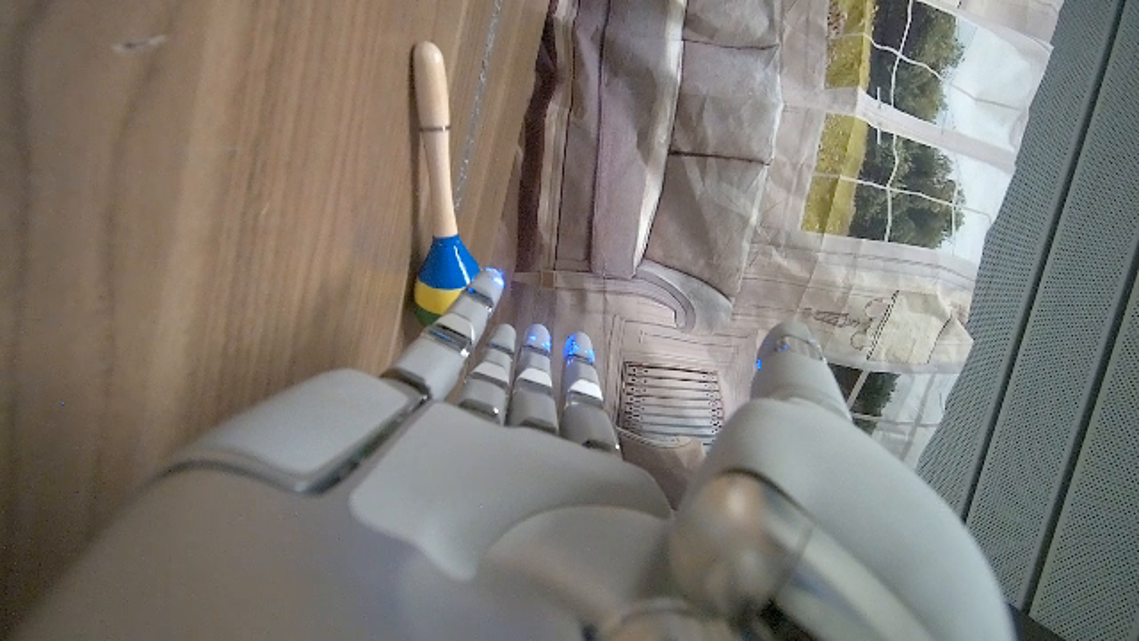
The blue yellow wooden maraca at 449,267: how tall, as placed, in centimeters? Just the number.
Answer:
3.5
